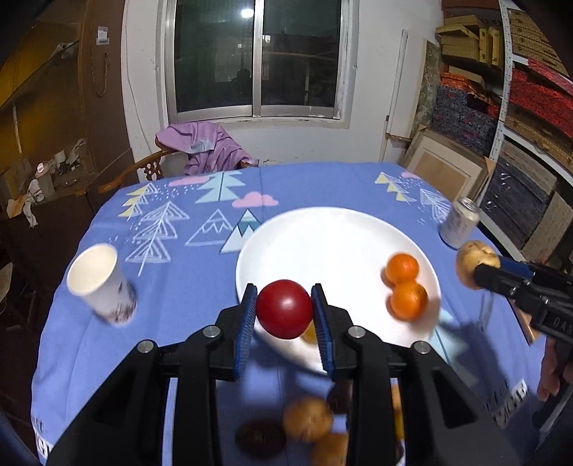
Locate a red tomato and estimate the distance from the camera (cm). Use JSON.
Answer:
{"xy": [284, 309], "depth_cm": 10.5}

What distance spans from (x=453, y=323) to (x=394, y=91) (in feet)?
4.819

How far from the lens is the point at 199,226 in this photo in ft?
1.162

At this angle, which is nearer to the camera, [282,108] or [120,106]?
[120,106]

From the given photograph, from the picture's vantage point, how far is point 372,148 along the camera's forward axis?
136.6 centimetres

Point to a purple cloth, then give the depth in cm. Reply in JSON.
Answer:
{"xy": [204, 147], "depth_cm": 89.2}

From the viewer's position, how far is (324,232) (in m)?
0.333

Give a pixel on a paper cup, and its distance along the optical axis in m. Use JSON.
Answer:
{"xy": [100, 285], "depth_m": 0.156}

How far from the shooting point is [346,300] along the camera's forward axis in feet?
0.813

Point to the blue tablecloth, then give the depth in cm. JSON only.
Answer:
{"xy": [179, 265], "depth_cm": 28.6}

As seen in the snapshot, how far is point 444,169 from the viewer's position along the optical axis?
1.011 metres

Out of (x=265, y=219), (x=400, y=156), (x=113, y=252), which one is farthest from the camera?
(x=400, y=156)

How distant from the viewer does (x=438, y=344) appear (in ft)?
0.646

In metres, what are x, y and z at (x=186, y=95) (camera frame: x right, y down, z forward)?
(-0.601, -0.875, 1.069)

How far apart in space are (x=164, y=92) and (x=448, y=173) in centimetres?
174.7

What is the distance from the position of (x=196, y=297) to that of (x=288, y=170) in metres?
0.372

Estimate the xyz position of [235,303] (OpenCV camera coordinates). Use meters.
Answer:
(-0.057, 0.079, 0.247)

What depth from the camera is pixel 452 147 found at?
0.949 metres

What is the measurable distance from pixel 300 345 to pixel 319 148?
4.337 ft

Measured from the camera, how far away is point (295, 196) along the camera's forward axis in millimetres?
435

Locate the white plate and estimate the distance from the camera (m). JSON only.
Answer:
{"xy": [322, 244], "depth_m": 0.320}

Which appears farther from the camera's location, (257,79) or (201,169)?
(257,79)
